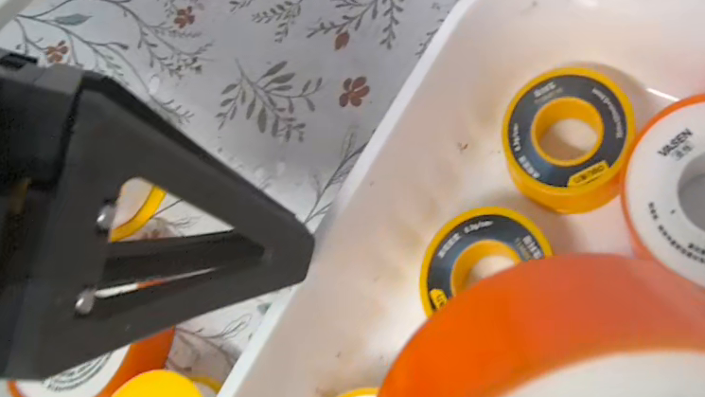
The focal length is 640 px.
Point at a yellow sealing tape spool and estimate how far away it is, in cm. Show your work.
Location: (572, 182)
Endpoints: (545, 206), (587, 69)
Apparent size = sqrt((587 - 545)^2 + (206 - 69)^2) = 143 px
Actual size ≈ 5.7 cm
Depth = focal length * actual size / apparent size = 640 * 5.7 / 143 = 25.5 cm
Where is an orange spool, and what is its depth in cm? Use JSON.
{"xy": [615, 376], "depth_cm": 7.2}
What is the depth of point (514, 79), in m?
0.270
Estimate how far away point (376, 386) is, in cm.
25.4
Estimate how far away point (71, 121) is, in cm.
15.0
